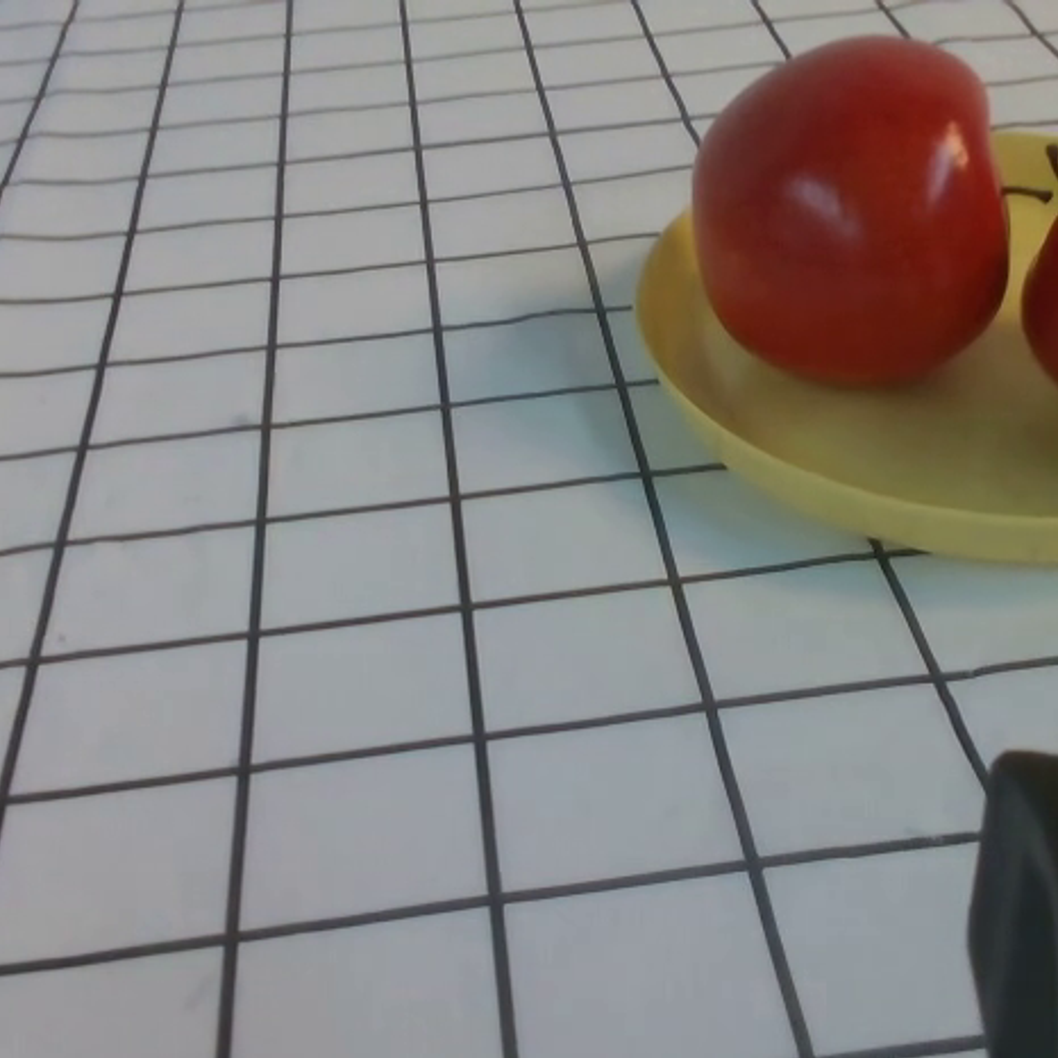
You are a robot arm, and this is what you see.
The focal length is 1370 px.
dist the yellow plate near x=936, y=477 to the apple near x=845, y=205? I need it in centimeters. About 6.9 cm.
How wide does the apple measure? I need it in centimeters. About 7.1 cm.
